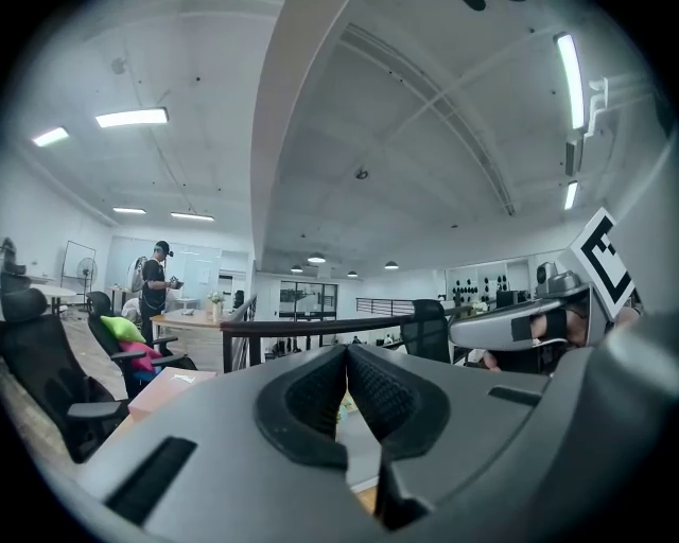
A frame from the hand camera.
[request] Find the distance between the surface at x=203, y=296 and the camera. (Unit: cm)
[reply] 380.0cm
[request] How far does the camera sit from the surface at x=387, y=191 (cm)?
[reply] 348.1cm
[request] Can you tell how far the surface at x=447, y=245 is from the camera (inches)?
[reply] 203.2in
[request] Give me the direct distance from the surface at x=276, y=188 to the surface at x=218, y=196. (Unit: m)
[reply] 1.940m
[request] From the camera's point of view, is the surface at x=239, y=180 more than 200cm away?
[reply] Yes
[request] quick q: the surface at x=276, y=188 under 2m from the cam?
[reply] No
